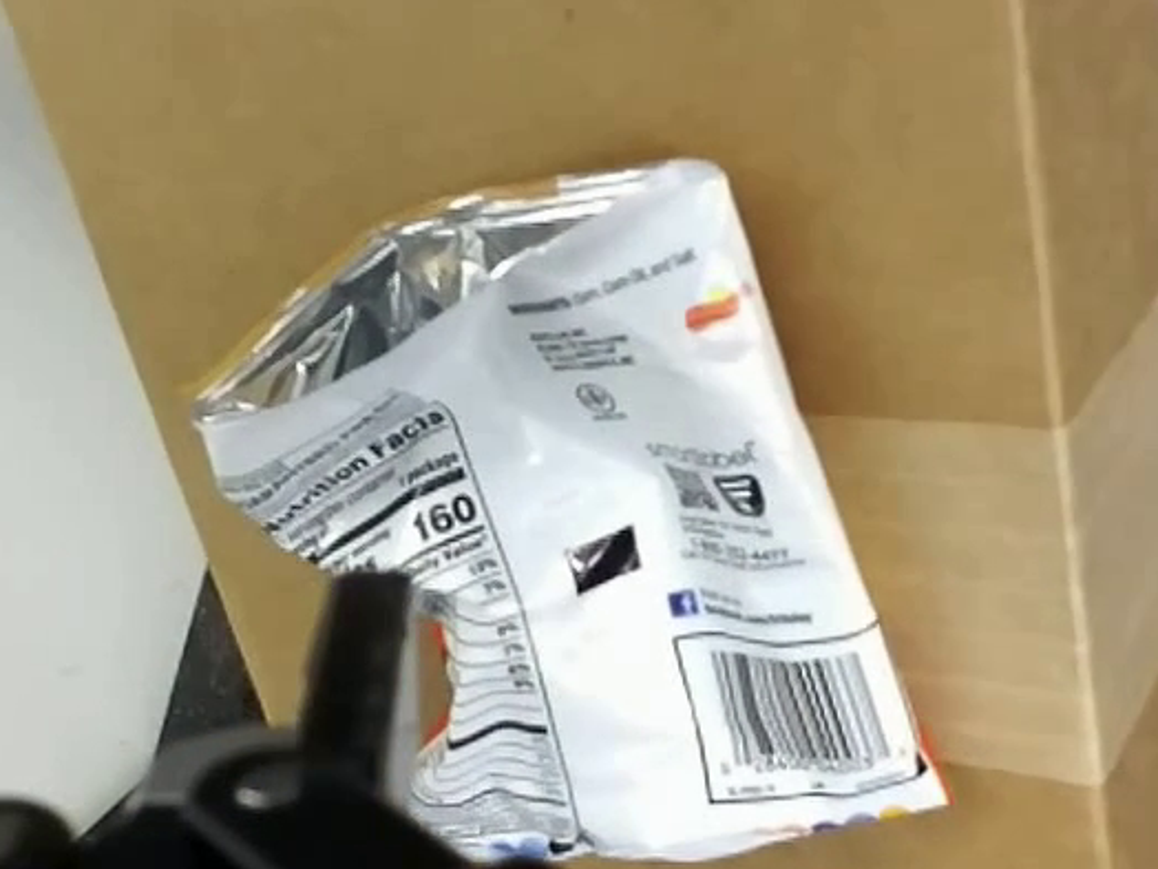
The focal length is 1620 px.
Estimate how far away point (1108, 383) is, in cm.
28.6
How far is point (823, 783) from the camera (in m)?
0.31
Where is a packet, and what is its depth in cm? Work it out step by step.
Position in the image: (500, 421)
Endpoints: (428, 210), (658, 856)
Size in pixels = sqrt((658 - 428)^2 + (856 - 210)^2) = 686 px
Real size: about 13.6 cm
Depth = focal length * real size / size in pixels = 1620 * 13.6 / 686 = 32.1 cm
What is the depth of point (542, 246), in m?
0.27
